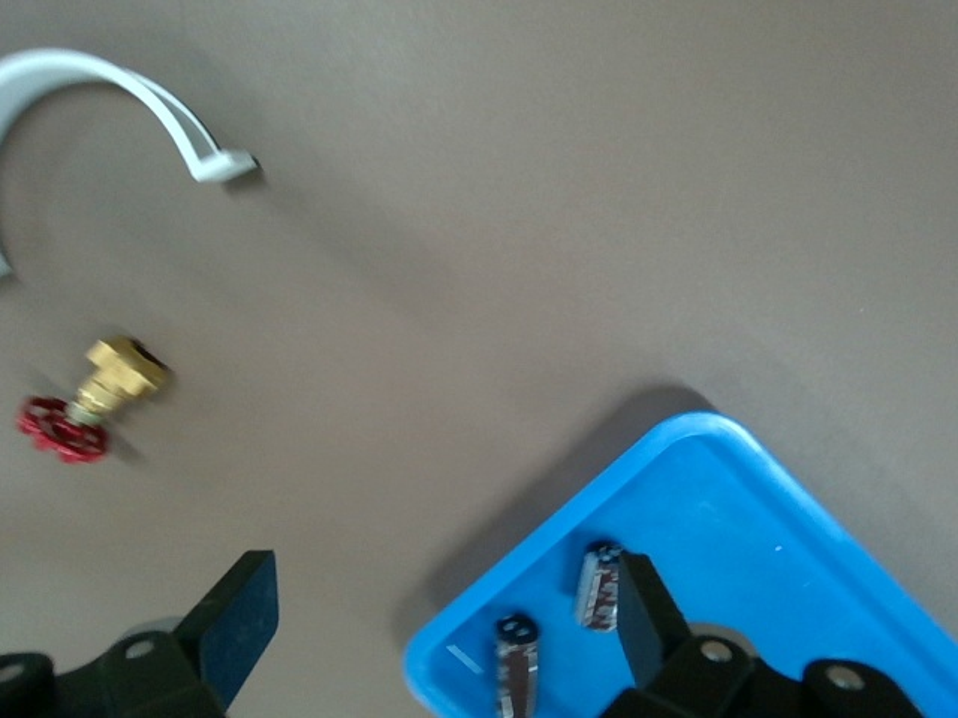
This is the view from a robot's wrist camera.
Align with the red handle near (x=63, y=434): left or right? left
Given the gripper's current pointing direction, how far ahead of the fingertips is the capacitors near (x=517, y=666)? around 0.181 m
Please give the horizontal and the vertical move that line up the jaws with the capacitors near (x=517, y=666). 0.031 m to the right, 0.141 m down
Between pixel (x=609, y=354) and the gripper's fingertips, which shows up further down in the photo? the gripper's fingertips
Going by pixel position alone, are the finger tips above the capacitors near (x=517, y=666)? yes
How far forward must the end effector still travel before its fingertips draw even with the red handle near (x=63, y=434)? around 0.176 m
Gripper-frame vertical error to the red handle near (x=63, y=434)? 0.006 m up
